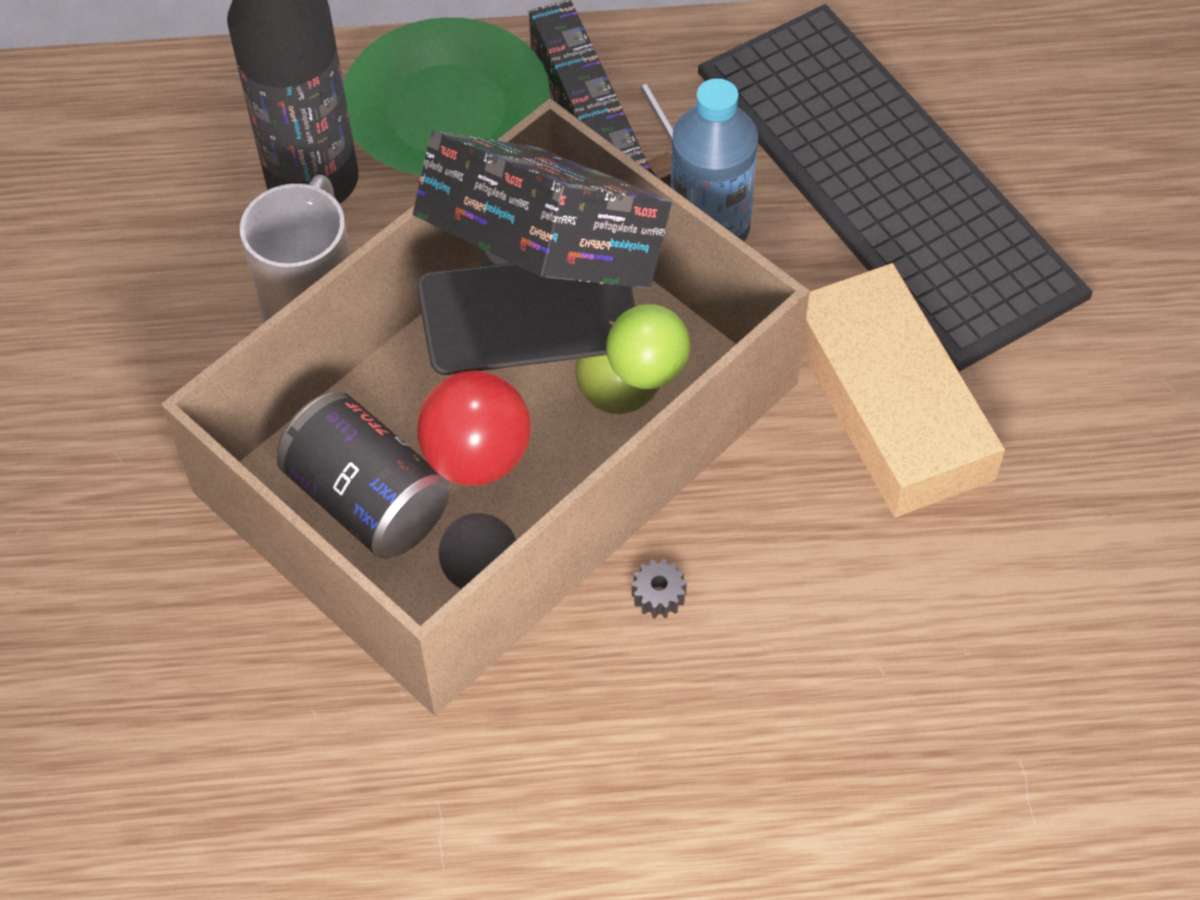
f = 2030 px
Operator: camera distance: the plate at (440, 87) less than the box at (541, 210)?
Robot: No
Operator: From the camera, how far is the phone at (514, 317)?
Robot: 4.8 ft
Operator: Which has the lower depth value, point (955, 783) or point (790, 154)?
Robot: Point (955, 783)
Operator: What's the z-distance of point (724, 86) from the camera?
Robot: 4.9 ft
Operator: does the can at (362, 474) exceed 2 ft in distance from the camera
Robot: Yes
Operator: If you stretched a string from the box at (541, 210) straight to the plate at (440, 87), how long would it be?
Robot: 1.3 ft
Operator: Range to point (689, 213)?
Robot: 4.9 ft
